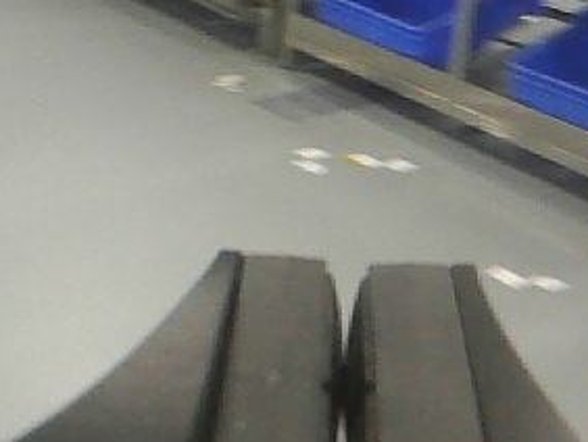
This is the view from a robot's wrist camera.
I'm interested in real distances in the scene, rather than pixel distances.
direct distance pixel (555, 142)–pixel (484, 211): 0.9 ft.
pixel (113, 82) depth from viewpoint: 9.0 ft.
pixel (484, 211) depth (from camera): 7.6 ft.
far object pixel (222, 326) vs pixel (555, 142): Pixel (555, 142).
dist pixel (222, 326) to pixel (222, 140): 7.9 ft.
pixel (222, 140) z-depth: 8.2 ft.
